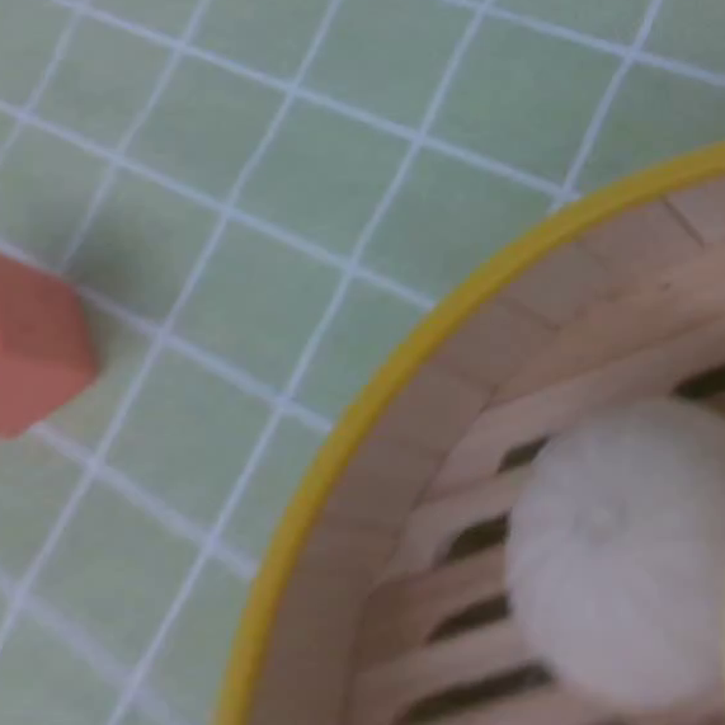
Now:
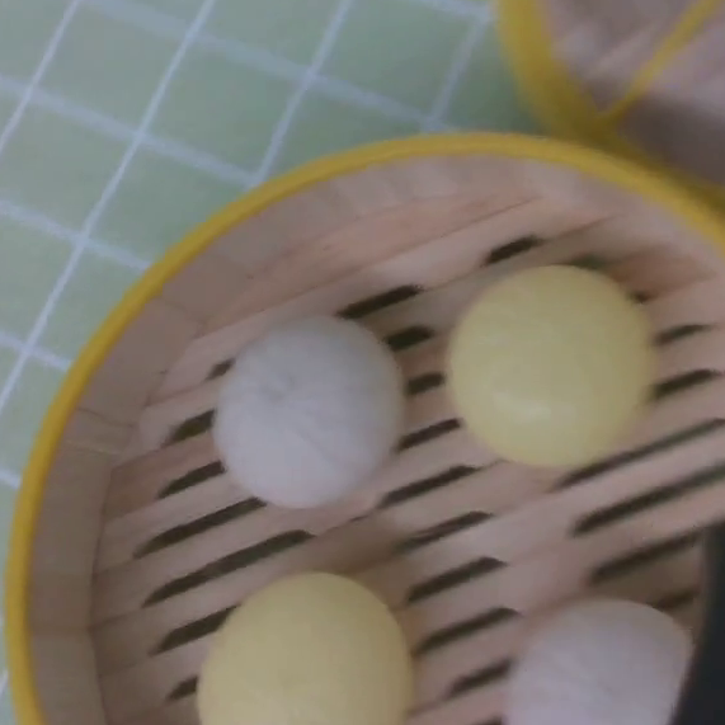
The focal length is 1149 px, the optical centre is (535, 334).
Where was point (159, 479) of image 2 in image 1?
[431, 613]
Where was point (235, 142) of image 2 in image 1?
[538, 144]
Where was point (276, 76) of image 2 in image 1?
[593, 56]
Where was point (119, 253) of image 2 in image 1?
[394, 286]
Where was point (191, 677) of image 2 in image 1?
out of view
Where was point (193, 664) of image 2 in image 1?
out of view
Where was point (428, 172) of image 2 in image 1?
out of view
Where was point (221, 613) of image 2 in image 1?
out of view
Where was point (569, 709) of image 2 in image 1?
out of view
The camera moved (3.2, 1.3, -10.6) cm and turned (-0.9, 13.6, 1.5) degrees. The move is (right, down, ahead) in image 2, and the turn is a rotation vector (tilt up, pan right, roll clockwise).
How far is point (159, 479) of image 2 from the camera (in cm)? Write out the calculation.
Match in image 1: (431, 613)
Lens distortion: small
Corrected for the turn = (431, 613) rotated by (0.9, -13.6, -1.5) degrees = (153, 614)
Parallax in y = 614 - 479 = 135 px
Pixels from centre = 614 - 334 = 280 px
Depth = (focal length * move down - pixels from centre * move ahead) / parallax = (1149 * 1.3 - 280 * (-10.6)) / 135 = (1493.7 - (-2968)) / 135 = 4461.7 / 135 = 33.0 cm
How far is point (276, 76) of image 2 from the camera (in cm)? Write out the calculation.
Match in image 1: (593, 56)
Lens distortion: small
Corrected for the turn = (593, 56) rotated by (0.9, -13.6, -1.5) degrees = (310, 34)
Parallax in y = 34 - 76 = -42 px
Pixels from centre = 34 - 334 = -300 px
Depth = (focal length * move down - pixels from centre * move ahead) / parallax = (1149 * 1.3 - (-300) * (-10.6)) / (-42) = (1493.7 - 3180) / (-42) = -1686.3 / (-42) = 40.1 cm
